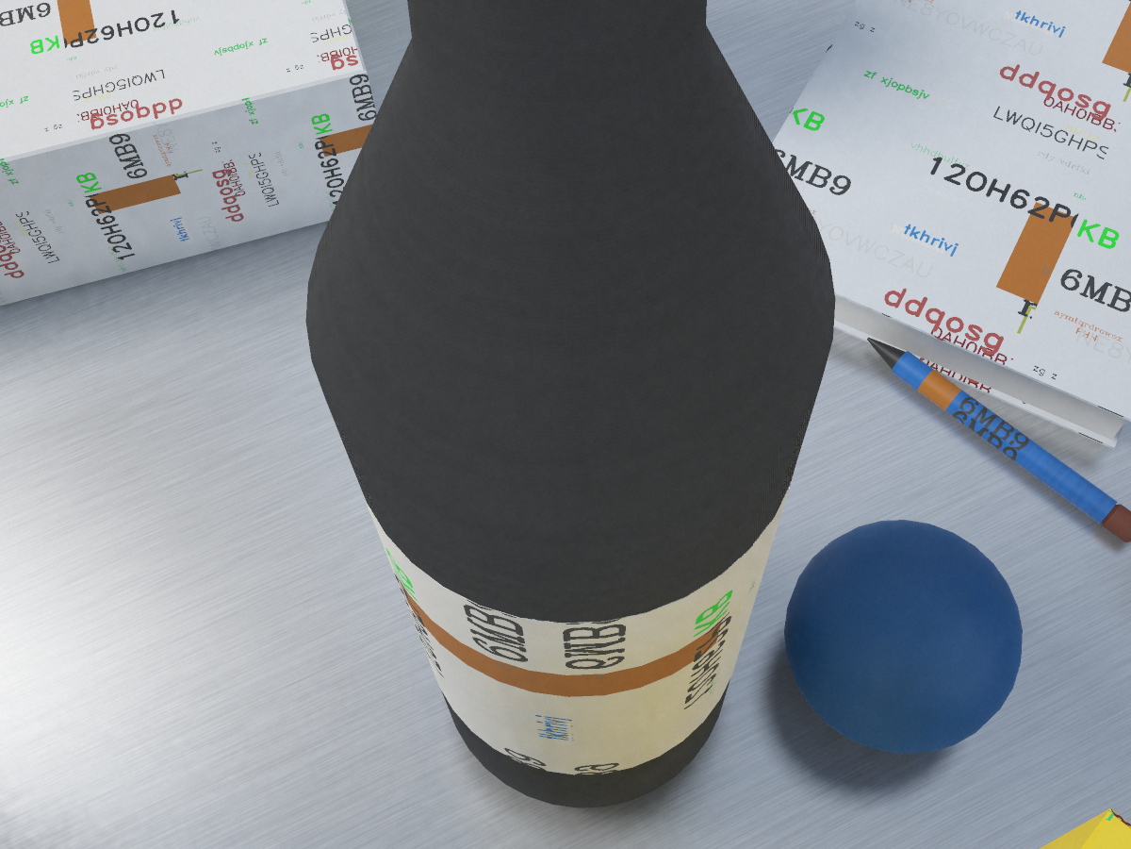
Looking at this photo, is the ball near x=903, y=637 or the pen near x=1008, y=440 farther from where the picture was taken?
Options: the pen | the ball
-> the pen
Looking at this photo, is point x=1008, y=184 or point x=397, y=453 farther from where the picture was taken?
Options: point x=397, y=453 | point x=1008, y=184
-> point x=1008, y=184
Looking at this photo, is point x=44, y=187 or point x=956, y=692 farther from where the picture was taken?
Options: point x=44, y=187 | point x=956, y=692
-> point x=44, y=187
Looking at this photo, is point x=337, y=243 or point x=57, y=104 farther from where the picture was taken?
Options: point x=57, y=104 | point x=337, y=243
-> point x=57, y=104
